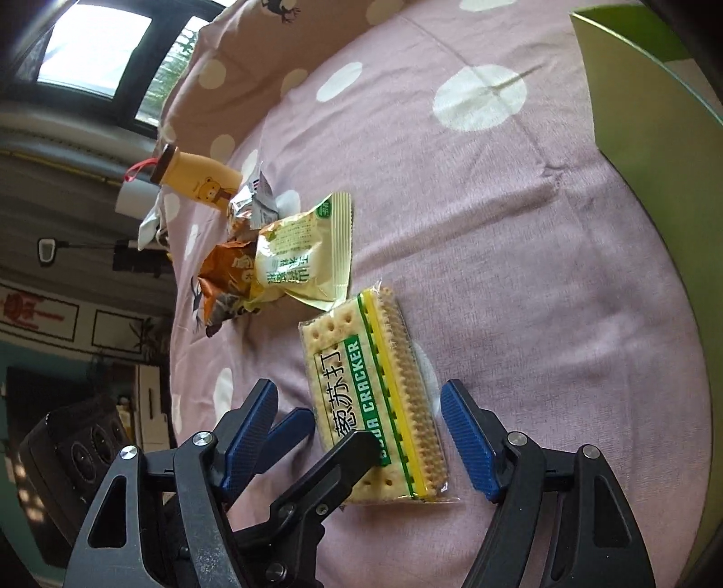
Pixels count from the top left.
the point at (228, 479) distance from lens:
6.4 cm
the point at (503, 423) vs the point at (491, 218) closest:
The point at (503, 423)
the point at (491, 218) to the point at (228, 479) dist:
14.2 cm
the point at (583, 389) distance from the point at (309, 238):
16.7 cm
